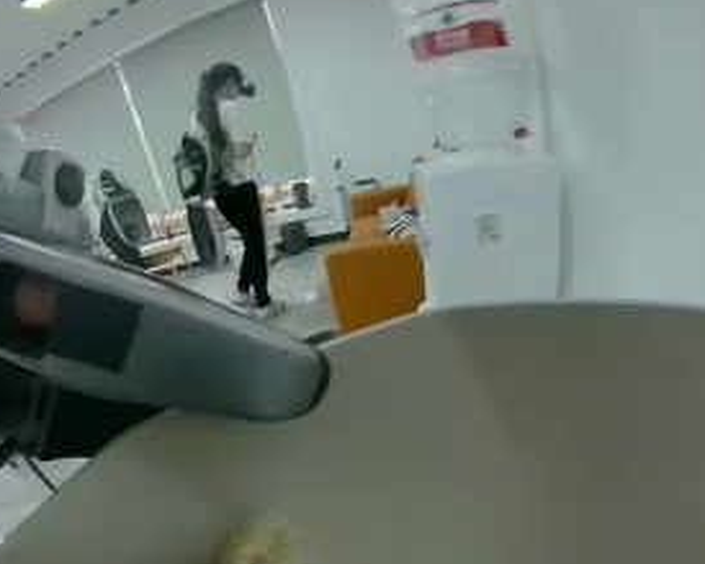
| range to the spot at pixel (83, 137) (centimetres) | 347 |
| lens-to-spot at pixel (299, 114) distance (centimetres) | 336 |
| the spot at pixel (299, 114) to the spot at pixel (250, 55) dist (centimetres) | 71 |
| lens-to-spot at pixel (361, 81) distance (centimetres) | 320 |
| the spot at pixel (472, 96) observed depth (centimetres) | 82 |
